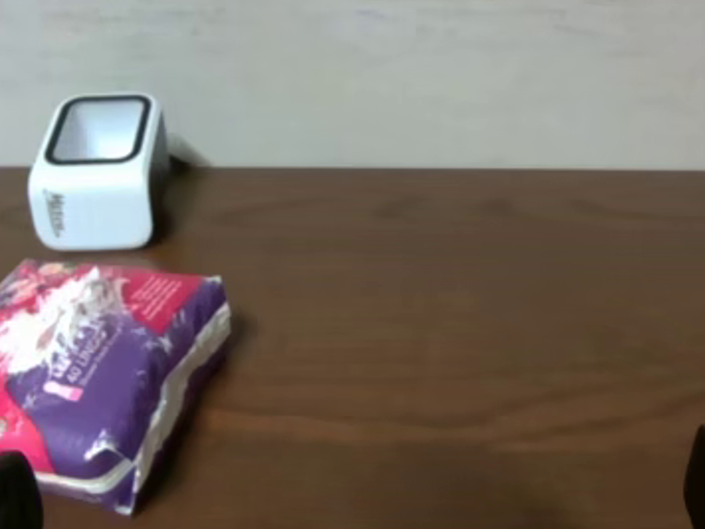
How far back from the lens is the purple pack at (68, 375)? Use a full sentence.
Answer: The distance between the camera and the purple pack at (68, 375) comes out to 277 mm.
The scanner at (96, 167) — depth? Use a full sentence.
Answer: From the lens, the scanner at (96, 167) is about 453 mm away.
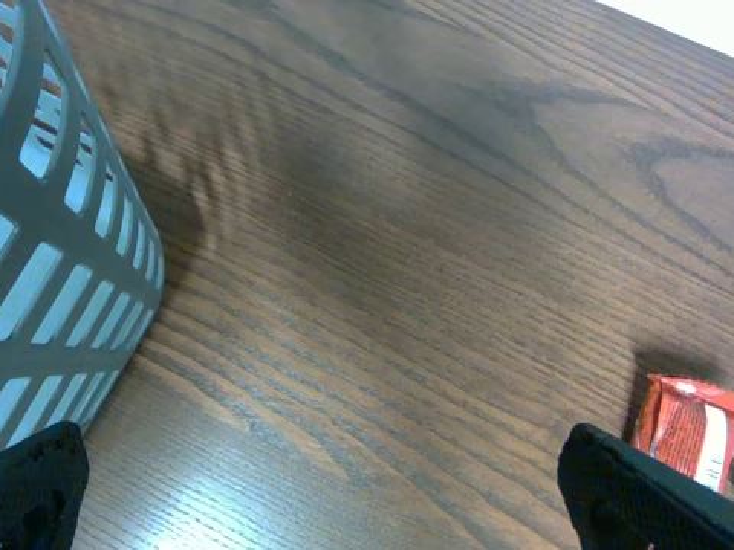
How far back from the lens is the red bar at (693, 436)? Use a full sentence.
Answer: The distance between the camera and the red bar at (693, 436) comes out to 259 mm.
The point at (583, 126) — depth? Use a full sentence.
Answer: From the lens, the point at (583, 126) is about 332 mm away.
